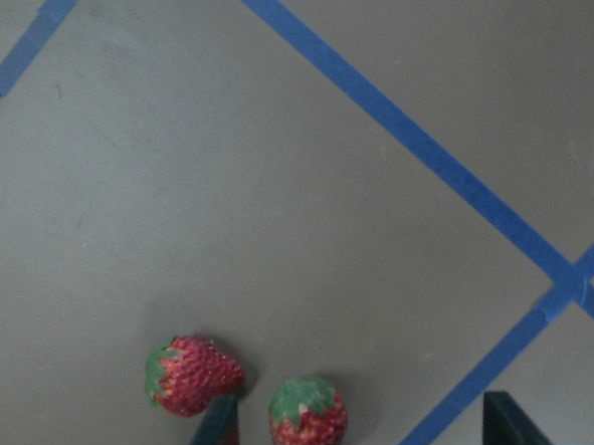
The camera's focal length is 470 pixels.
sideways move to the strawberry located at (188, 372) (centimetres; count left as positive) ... +6.4
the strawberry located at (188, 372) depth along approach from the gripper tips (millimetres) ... 19
